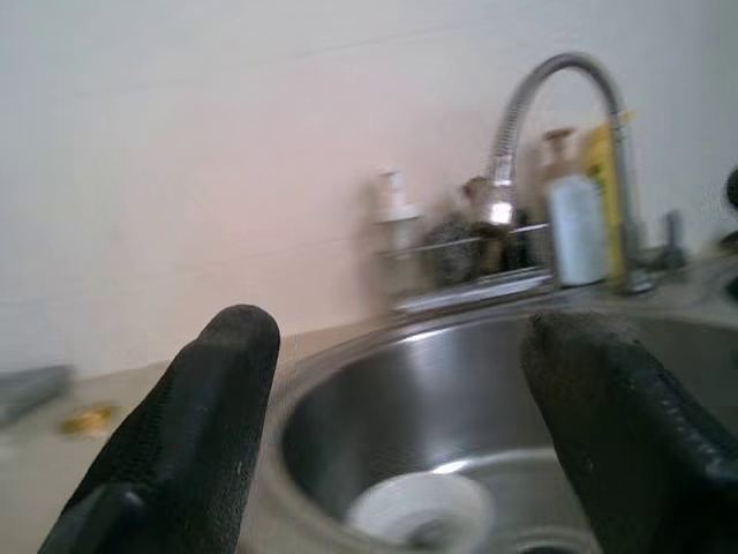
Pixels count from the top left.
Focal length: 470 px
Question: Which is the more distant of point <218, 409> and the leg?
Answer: Not in frame

Question: Give a pixel on the white dish, and its distance along the optical axis in inches.
Answer: <420, 513>, 17 inches

Question: What distance separates point <543, 60> from point <457, 207>? A rough figure will do.
Answer: 8 inches

